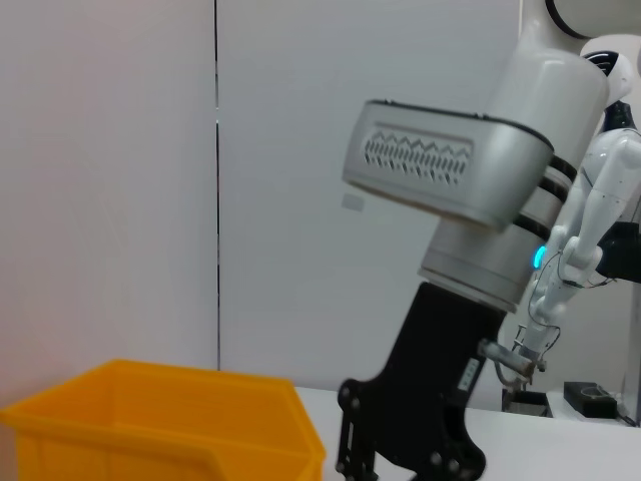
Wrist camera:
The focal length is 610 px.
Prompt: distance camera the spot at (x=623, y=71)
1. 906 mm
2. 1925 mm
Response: 2. 1925 mm

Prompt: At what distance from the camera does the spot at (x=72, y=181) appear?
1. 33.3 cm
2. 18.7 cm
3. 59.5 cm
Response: 3. 59.5 cm

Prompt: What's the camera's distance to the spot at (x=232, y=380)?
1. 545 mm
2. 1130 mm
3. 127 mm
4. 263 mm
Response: 1. 545 mm

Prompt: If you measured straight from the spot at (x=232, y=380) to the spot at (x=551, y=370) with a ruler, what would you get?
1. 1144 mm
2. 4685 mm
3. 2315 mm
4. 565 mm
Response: 3. 2315 mm

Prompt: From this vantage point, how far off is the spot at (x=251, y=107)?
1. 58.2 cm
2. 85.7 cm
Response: 2. 85.7 cm

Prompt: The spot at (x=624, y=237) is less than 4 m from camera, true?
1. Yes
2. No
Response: 1. Yes

